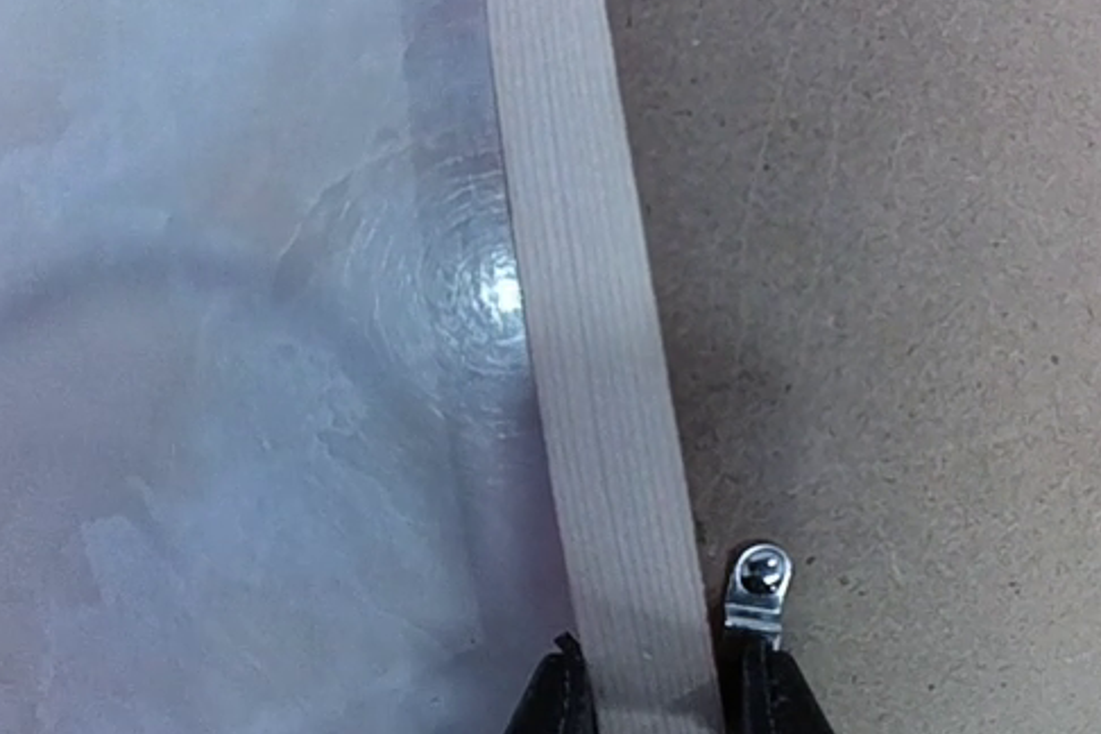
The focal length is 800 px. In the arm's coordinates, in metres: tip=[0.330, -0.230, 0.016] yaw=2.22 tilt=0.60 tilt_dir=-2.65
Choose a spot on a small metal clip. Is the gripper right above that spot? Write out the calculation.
Small metal clip: pixel (760, 574)
Going straight down, the gripper lands at: (662, 681)
Gap right in the picture ≈ 0.014 m
Gap up in the picture ≈ 0.013 m
Picture right, in the arm's axes = (cos(yaw), sin(yaw)) = (cos(2.22), sin(2.22)) = (-0.605, 0.797)
Picture up, in the arm's axes = (-sin(yaw), cos(yaw)) = (-0.797, -0.605)
Move = gap right × picture right + gap up × picture up = 0.014 × (-0.605, 0.797) + 0.013 × (-0.797, -0.605) = (-0.019, 0.003) m
New position = tip + move = (0.330, -0.230) + (-0.019, 0.003) = (0.311, -0.227) m
Distance to move = √((-0.019)² + 0.003²) = 0.019 m
Lined up (within 0.02 m)? 0.019 < 0.02, so yes
